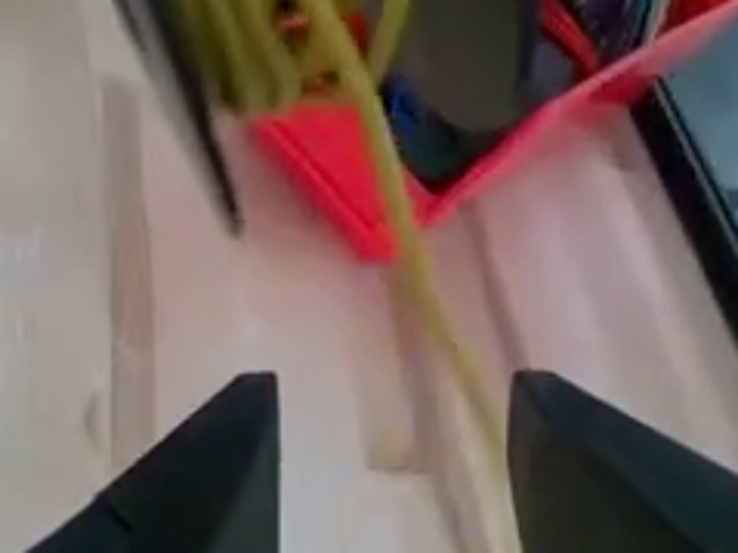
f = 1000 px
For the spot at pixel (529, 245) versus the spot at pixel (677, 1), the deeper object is the spot at pixel (677, 1).
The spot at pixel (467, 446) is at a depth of 14.5 inches.
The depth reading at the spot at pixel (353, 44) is 3.8 inches.
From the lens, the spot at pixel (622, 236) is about 20.1 inches away.
